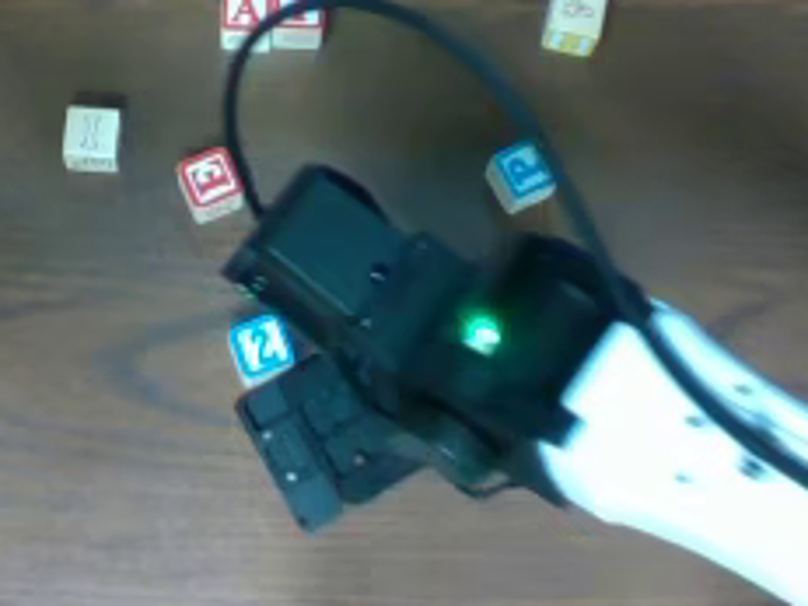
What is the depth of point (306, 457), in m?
0.71
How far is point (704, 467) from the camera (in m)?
0.48
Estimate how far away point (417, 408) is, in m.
0.54
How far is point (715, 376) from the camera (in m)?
0.50
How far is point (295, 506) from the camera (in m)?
0.71
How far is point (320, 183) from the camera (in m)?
0.59
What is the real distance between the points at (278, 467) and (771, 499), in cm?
27.8
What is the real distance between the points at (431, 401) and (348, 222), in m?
0.08
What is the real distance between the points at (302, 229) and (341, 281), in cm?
2.4
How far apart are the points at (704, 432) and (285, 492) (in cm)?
26.4
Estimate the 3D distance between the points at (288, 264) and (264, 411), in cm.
14.9
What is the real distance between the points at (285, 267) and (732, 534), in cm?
18.8
